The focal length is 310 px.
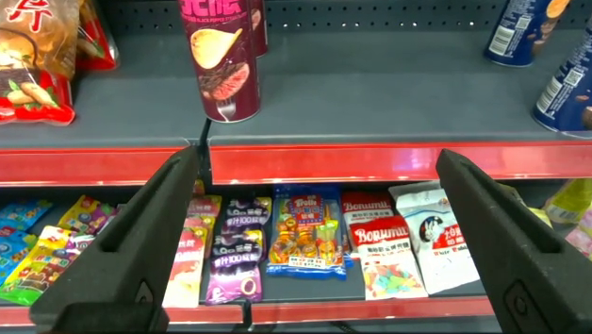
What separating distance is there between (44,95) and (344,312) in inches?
23.64

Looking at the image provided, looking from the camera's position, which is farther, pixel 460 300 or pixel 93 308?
pixel 460 300

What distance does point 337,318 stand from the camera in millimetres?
624

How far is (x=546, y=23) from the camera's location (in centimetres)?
39.4

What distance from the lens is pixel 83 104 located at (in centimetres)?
37.0

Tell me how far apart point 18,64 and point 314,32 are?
1.341 feet

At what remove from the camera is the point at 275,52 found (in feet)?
1.562

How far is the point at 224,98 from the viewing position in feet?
1.023

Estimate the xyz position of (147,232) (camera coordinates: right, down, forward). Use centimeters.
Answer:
(-3.9, 1.8, 8.2)

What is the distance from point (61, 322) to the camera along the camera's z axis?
60 millimetres

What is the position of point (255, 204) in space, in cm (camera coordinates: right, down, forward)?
(-9.6, 9.2, 76.0)

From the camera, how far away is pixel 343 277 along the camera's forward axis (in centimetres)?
63.2

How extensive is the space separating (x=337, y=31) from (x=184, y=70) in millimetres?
272

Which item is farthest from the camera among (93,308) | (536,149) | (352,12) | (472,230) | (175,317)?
(175,317)

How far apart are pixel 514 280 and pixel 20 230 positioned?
103.5 cm

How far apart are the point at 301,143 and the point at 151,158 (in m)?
0.151

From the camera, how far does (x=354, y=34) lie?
53.0 centimetres

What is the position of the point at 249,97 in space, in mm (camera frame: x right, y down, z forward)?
(-48, -72, 324)

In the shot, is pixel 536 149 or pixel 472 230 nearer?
pixel 472 230

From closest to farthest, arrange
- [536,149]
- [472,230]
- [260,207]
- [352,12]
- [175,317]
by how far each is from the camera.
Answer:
[472,230]
[536,149]
[352,12]
[175,317]
[260,207]

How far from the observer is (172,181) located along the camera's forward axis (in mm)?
102

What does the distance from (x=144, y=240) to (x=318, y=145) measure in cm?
23.6

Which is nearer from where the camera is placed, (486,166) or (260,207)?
(486,166)
